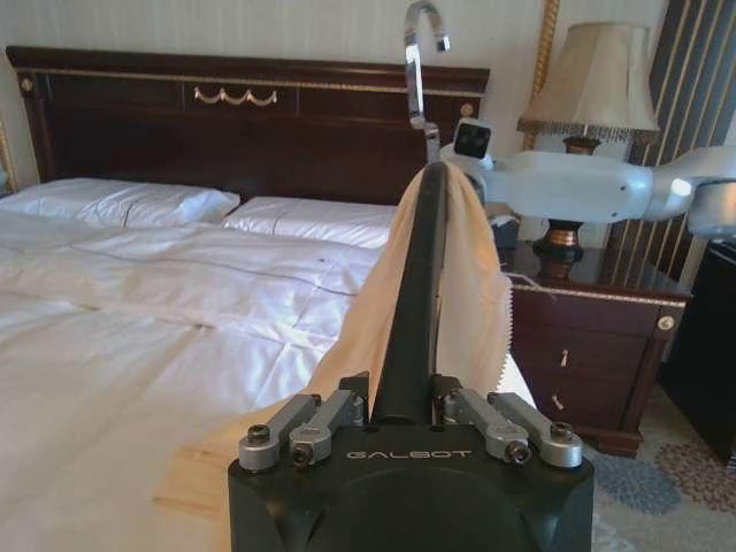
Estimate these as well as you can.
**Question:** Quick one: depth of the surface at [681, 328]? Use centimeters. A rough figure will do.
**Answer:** 188 cm

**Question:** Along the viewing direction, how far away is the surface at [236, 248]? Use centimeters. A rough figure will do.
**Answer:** 117 cm

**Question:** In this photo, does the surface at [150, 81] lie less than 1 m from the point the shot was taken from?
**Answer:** nope

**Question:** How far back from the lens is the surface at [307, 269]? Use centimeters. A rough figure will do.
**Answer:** 110 cm

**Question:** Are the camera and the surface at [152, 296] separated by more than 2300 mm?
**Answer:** nope

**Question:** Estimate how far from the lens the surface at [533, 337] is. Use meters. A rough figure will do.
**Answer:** 1.45 m

